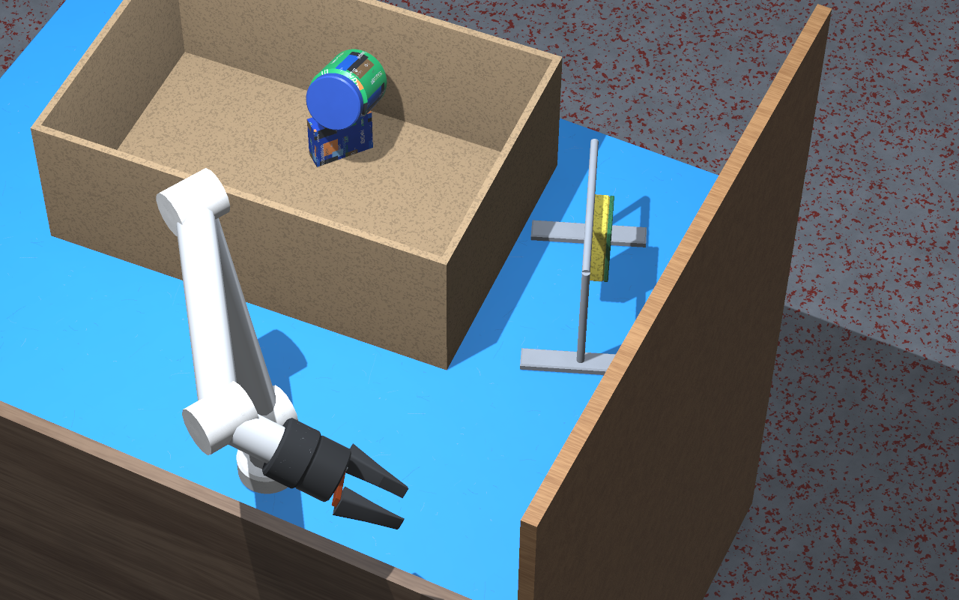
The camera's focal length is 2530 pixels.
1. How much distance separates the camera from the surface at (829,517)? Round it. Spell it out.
Four hundred fifteen centimetres.
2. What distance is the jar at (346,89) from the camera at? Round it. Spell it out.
Three hundred forty-six centimetres.
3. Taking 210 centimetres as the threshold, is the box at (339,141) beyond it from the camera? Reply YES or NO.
YES.
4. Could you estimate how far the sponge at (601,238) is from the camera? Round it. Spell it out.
Three hundred thirty-two centimetres.
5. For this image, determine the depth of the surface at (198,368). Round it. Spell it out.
Two hundred eighty-nine centimetres.
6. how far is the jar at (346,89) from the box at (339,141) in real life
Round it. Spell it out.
Fourteen centimetres.
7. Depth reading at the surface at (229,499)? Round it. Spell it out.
Three hundred eight centimetres.
